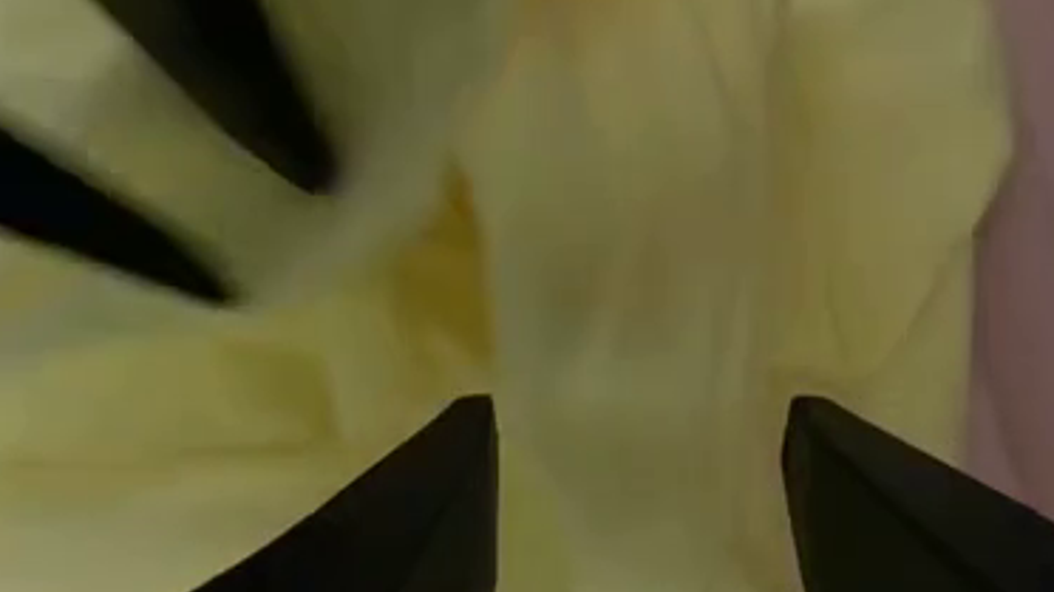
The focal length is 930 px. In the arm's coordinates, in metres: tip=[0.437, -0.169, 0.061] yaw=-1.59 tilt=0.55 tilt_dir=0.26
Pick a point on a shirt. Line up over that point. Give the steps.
Shirt: pixel (630, 361)
Going straight down, the gripper lands at: (656, 437)
Gap right in the picture ≈ -0.004 m
Gap up in the picture ≈ 0.013 m
Picture right, in the arm's axes = (cos(yaw), sin(yaw)) = (cos(-1.59), sin(-1.59)) = (-0.019, -1.000)
Picture up, in the arm's axes = (-sin(yaw), cos(yaw)) = (1.000, -0.019)
Move = gap right × picture right + gap up × picture up = -0.004 × (-0.019, -1.000) + 0.013 × (1.000, -0.019) = (0.013, 0.004) m
New position = tip + move = (0.437, -0.169) + (0.013, 0.004) = (0.450, -0.165) m
Distance to move = √(0.013² + 0.004²) = 0.014 m
Lined up to begin with (within 0.02 m)? 0.014 < 0.02, so yes
